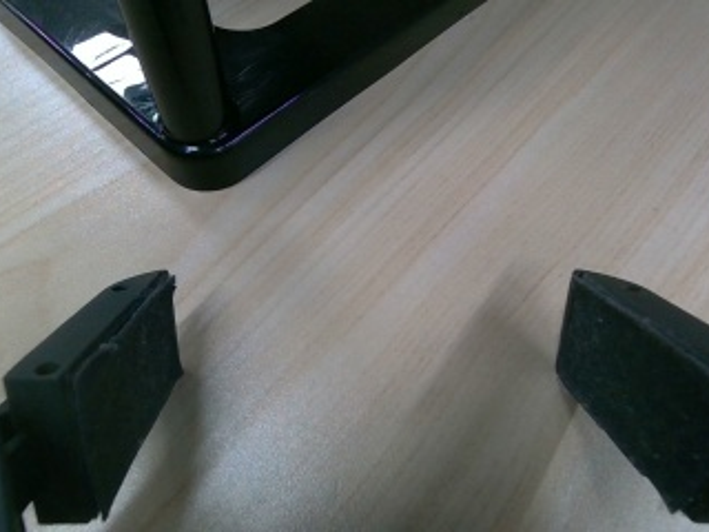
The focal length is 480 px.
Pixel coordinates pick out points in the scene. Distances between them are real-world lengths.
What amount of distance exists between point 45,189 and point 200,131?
0.045 metres

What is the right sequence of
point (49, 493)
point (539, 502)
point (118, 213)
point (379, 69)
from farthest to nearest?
point (379, 69), point (118, 213), point (539, 502), point (49, 493)

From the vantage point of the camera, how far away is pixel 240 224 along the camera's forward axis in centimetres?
11.7

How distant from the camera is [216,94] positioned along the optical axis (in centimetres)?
10.8

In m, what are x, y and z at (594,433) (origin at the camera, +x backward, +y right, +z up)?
(-0.101, 0.049, -0.034)

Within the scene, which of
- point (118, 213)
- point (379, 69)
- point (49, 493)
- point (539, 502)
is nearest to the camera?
point (49, 493)

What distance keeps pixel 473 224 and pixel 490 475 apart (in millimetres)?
58

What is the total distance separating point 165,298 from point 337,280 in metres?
0.042

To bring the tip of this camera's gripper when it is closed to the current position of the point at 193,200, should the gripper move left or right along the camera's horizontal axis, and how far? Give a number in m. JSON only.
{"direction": "left", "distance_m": 0.043}

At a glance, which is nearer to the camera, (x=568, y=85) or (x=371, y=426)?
(x=371, y=426)

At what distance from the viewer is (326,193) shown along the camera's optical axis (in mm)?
124

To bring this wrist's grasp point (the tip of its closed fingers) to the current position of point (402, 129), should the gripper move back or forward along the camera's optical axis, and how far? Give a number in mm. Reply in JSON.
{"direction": "forward", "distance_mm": 23}

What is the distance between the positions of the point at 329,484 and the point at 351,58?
0.352 feet

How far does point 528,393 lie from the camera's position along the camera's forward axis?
0.103 meters

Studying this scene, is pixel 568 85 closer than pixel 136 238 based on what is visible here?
No

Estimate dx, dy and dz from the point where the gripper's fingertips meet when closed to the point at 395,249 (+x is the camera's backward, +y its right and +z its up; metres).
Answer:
(-0.004, 0.008, 0.012)

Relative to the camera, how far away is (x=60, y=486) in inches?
2.31

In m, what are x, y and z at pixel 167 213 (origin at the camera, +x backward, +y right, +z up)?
(-0.117, -0.047, 0.013)

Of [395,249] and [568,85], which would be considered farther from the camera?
[568,85]

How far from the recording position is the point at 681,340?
0.067 m

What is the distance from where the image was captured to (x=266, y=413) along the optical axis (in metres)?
0.097

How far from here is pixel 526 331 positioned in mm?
110

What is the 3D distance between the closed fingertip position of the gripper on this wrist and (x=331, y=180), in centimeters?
3.3

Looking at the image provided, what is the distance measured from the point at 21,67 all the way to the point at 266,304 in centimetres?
11.1

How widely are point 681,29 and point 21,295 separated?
212mm

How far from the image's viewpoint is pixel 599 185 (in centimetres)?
13.2

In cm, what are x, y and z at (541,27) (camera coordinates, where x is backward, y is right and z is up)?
(-16.2, 6.1, 7.9)
